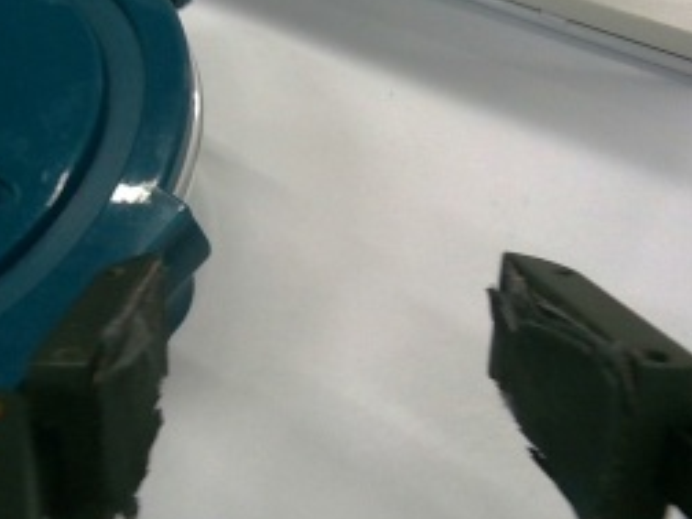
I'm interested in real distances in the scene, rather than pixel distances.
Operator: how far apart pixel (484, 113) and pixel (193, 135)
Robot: around 11.5 centimetres
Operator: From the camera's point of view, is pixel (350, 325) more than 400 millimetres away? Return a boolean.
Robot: false
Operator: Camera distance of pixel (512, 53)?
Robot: around 21.9 centimetres
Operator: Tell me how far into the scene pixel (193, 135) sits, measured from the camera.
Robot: around 12.7 centimetres
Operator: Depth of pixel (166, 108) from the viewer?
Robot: around 12.6 centimetres
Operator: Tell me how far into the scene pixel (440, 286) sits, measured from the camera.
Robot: around 18.2 centimetres
